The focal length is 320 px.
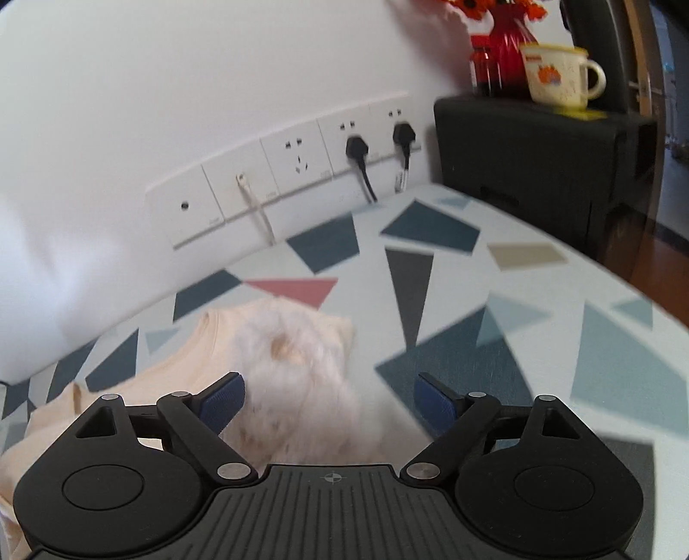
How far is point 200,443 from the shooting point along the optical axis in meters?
0.065

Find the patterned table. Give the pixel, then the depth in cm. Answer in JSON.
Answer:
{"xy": [560, 328], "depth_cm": 22.2}

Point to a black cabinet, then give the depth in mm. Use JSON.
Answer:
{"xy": [538, 142], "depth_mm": 281}

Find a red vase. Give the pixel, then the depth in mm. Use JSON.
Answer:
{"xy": [512, 54], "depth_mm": 289}

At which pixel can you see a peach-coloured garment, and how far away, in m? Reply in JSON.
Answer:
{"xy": [181, 366], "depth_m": 0.313}

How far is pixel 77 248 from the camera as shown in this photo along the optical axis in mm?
356

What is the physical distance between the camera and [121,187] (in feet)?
1.141

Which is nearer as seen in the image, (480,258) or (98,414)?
(98,414)

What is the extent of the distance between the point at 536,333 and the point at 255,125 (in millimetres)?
406

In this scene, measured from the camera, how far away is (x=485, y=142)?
1.186 feet

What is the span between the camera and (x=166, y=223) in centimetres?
39.7

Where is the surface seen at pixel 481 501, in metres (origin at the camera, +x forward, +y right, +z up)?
(0.045, 0.028, -0.036)

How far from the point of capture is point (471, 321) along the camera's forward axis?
26.0cm

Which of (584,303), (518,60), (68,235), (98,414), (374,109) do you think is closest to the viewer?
(98,414)

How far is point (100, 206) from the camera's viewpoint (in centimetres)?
34.7

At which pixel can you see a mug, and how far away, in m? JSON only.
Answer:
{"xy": [560, 78], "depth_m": 0.232}

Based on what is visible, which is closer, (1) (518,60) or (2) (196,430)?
(2) (196,430)

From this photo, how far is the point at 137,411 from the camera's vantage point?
0.078 m

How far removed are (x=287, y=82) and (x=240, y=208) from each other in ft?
0.629

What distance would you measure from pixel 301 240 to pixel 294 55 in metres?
0.270

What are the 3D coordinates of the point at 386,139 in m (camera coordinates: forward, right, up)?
(0.451, 0.091, 0.248)

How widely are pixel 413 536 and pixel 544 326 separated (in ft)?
0.843
